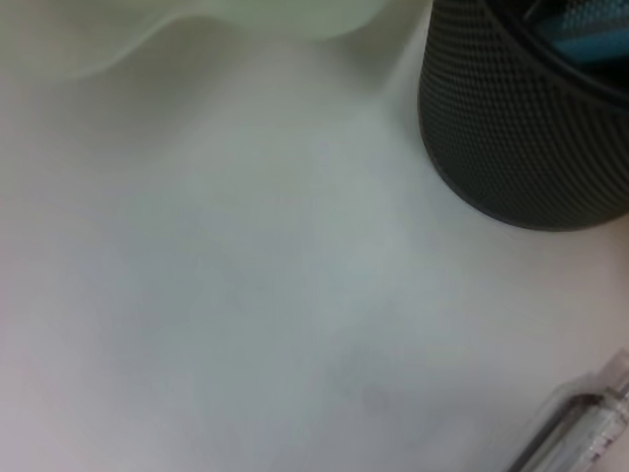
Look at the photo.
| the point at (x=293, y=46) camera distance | 22.1 cm. |
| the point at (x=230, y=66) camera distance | 22.2 cm. |
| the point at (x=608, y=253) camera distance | 20.2 cm. |
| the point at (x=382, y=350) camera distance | 20.3 cm. |
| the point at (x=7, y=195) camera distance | 22.2 cm. |
